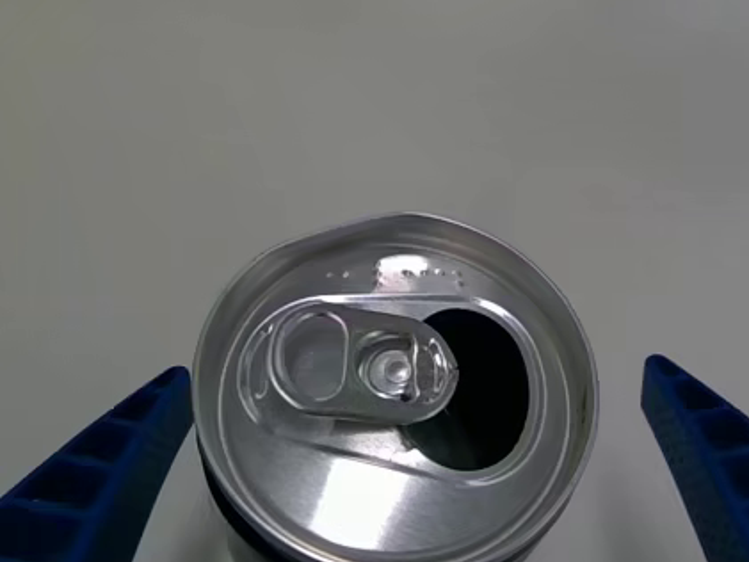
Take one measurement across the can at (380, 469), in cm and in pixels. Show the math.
Physical span: about 4.8 cm
Endpoints: (226, 521), (596, 397)
Apparent span = sqrt((596 - 226)^2 + (521 - 397)^2) = 390 px
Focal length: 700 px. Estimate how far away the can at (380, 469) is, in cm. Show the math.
Depth = focal length * physical span / apparent span = 700 * 4.8 / 390 = 8.6 cm
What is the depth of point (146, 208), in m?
0.242
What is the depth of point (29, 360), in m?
0.198
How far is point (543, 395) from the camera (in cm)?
9.1
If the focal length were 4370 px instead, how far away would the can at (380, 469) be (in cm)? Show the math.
Depth = focal length * physical span / apparent span = 4370 * 4.8 / 390 = 53.8 cm
